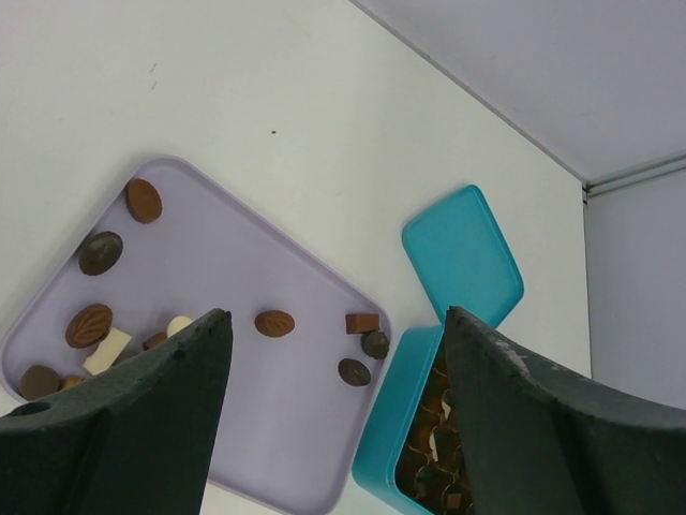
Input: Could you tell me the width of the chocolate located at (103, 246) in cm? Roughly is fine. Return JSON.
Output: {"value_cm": 4}
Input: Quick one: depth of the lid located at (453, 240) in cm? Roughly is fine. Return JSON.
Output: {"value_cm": 62}
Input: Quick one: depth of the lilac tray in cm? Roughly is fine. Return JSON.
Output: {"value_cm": 41}
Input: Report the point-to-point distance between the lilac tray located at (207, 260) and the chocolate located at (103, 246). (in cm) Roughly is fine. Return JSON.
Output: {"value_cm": 9}
